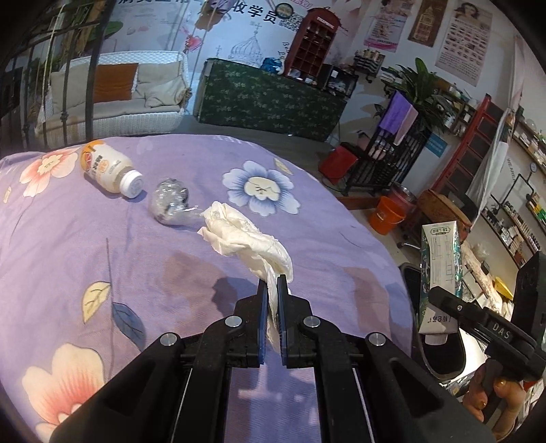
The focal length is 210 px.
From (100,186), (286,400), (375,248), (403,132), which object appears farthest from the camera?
(403,132)

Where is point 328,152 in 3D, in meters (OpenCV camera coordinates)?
(0.696, -0.993, 2.529)

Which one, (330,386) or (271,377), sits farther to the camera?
(271,377)

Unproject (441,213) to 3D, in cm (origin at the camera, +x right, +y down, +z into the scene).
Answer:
(132.1, -12.1, 127.2)

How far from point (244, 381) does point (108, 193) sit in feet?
1.019

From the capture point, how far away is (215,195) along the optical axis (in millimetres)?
322

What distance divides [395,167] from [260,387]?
2357 millimetres

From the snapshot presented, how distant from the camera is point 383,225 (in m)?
1.683

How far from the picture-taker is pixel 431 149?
173.1 cm

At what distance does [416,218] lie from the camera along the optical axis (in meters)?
1.836

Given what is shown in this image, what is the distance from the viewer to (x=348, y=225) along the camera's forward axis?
375mm

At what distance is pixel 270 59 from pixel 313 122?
3.417 feet

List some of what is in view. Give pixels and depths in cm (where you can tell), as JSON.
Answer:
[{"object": "purple flowered tablecloth", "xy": [85, 245]}, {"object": "clear crumpled plastic wrapper", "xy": [170, 202]}, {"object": "white wicker sofa", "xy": [126, 113], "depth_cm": 88.4}, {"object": "crumpled white tissue", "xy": [244, 234]}, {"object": "white capped bottle", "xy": [109, 168], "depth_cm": 22.2}, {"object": "green-covered counter", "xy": [269, 99], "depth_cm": 206.4}]

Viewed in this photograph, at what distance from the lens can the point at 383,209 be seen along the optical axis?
1644 mm

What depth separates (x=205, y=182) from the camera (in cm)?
33.3

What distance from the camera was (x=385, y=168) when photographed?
6.081 feet

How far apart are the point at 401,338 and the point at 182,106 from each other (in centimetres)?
150.2
